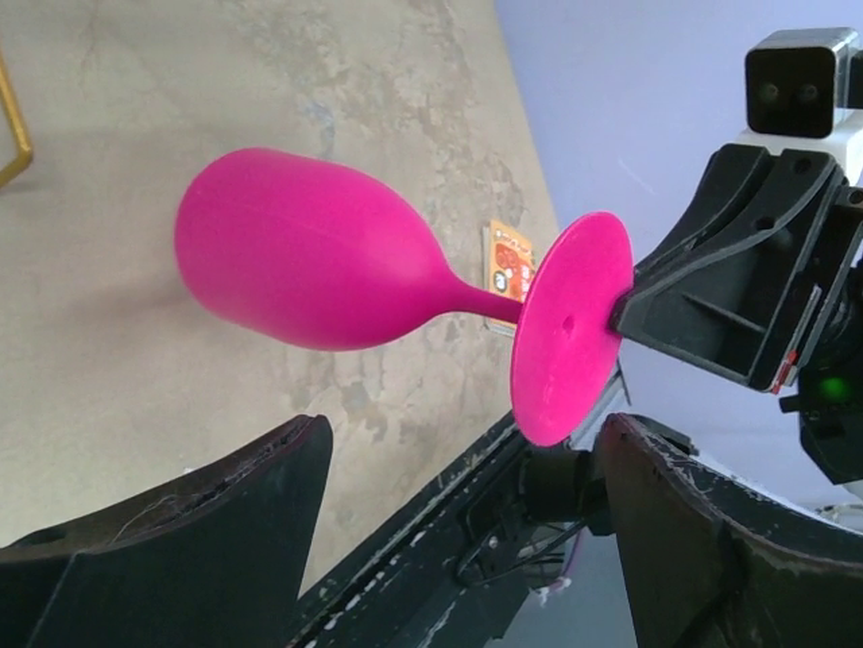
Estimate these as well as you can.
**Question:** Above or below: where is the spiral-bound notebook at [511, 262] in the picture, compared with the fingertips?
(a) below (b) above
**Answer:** (b) above

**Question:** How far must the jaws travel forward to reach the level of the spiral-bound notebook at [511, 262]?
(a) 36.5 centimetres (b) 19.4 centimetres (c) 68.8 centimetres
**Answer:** (a) 36.5 centimetres

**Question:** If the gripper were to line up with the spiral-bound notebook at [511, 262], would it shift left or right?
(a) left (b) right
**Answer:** (b) right

